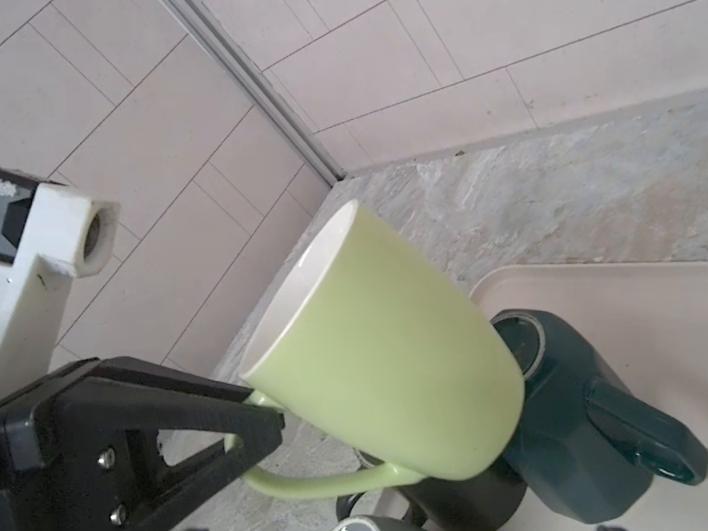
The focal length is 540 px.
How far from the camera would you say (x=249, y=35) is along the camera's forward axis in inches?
31.94

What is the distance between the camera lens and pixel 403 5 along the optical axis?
2.003ft

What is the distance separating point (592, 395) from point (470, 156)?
452 millimetres

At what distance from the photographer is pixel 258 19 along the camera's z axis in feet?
2.541

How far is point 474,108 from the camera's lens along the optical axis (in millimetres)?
664

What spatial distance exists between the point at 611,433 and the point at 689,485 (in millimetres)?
72

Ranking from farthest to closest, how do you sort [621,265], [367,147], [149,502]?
[367,147] → [621,265] → [149,502]

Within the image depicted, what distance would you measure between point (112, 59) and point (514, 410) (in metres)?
0.756

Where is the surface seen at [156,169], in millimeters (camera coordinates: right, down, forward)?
(-283, -131, 811)

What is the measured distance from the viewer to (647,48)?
0.476 metres

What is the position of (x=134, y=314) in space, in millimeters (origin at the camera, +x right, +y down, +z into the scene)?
(-302, 63, 791)

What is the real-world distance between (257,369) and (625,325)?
302 millimetres

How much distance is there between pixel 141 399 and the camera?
21.5 cm

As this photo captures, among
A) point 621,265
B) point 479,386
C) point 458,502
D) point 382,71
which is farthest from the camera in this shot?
point 382,71

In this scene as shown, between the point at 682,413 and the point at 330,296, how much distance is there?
0.866 feet

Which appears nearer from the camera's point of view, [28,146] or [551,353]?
[551,353]

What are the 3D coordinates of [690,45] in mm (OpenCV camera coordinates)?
(303, -184, 451)

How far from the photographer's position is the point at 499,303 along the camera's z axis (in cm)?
48.7

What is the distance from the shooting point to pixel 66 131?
74.4cm

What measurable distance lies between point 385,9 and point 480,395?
1.740 ft

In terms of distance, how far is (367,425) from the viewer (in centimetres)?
20.6

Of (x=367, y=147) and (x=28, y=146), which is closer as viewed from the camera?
(x=28, y=146)

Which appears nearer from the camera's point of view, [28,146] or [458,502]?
[458,502]
